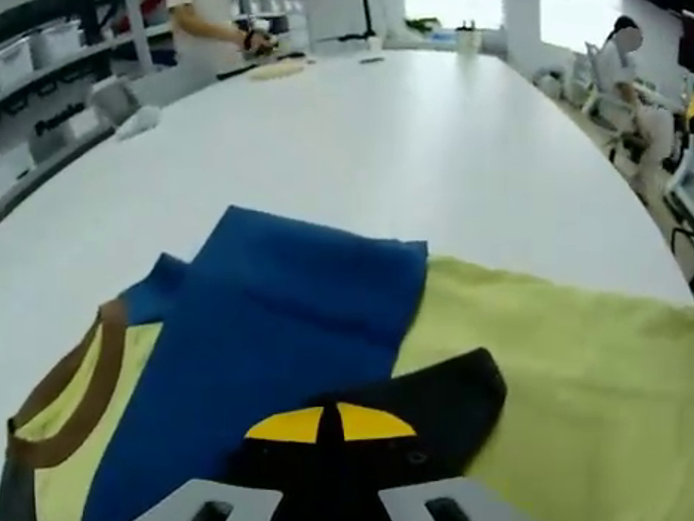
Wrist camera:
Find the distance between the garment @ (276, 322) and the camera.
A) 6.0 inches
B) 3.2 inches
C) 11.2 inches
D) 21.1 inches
A)
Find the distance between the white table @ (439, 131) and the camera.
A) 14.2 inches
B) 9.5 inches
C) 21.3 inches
A)
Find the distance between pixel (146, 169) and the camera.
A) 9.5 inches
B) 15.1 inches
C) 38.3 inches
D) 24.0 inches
B)
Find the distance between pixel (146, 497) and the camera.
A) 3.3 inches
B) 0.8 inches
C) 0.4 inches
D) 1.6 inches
A)
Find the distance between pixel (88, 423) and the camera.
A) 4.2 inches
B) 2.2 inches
A)
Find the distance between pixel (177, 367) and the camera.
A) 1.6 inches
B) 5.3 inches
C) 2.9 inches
B)
